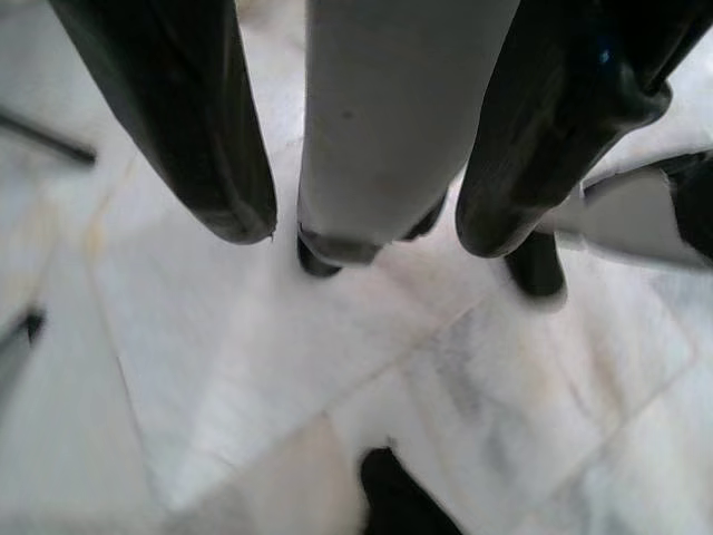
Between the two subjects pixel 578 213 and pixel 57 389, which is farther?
pixel 57 389

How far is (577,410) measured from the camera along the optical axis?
613 mm

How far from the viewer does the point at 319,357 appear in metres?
0.57

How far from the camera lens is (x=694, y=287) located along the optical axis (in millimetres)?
660

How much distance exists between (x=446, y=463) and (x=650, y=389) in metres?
0.32

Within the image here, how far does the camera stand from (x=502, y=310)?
61.4 cm

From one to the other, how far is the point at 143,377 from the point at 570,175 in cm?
57.4

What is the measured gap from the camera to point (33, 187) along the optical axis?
0.55 metres

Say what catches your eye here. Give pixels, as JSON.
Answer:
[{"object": "grey post", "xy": [391, 123]}]

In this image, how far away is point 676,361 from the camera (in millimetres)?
642

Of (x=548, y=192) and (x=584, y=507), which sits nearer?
(x=548, y=192)

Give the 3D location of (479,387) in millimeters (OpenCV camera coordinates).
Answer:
(168, 149, 596)

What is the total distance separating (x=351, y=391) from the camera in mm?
573

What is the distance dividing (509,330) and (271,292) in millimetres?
330

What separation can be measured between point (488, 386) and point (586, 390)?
147mm

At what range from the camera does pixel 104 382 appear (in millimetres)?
537

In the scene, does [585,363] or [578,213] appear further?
[585,363]

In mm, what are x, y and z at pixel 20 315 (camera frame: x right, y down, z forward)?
(-407, 48, 535)
